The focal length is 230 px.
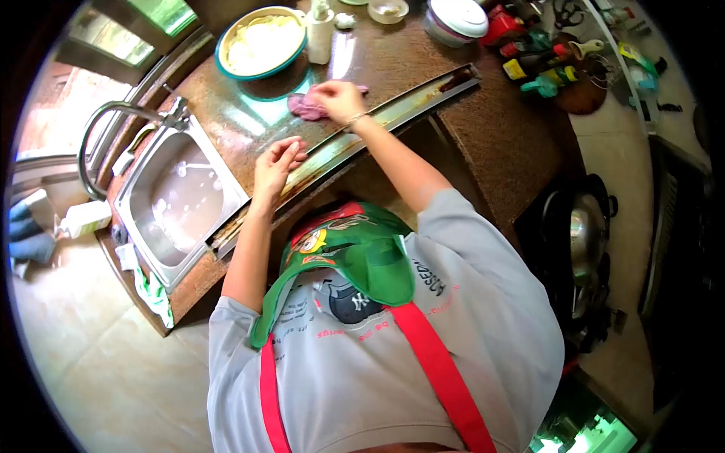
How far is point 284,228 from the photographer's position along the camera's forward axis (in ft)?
3.219

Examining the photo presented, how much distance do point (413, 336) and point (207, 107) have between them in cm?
65.9

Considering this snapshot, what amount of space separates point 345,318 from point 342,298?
0.042m

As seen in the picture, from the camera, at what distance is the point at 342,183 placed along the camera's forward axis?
1139 millimetres

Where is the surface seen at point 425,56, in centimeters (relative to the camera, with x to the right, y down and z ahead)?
(17.0, -48.5, 49.5)

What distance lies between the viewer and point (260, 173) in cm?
34.5

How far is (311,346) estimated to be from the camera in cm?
18.6

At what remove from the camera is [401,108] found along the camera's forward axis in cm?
52.2

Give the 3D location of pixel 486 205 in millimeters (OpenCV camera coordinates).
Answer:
(364, -73, 623)

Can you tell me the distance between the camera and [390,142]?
350mm

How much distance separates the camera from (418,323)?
0.608 feet

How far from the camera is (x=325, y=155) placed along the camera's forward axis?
52.8cm

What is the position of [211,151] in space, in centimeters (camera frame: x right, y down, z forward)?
(-38.9, -20.2, 47.0)

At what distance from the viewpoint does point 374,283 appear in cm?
25.0
